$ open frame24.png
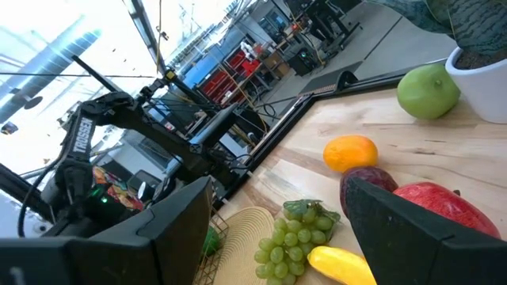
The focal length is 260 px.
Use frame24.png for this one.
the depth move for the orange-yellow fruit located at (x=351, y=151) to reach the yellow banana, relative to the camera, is closer
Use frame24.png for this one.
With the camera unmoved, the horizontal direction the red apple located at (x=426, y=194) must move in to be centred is left.
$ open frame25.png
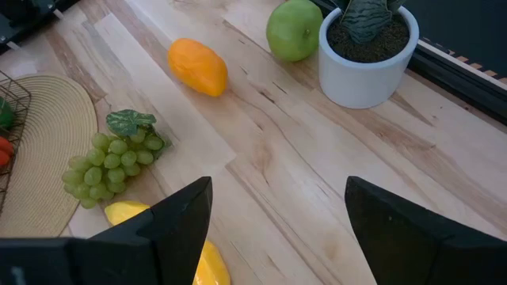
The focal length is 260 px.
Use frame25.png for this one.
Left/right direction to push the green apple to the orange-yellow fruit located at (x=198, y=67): left.
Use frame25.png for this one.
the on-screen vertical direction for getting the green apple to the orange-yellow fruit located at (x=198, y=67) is down
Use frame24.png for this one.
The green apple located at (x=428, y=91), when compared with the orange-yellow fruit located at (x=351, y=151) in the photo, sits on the right.
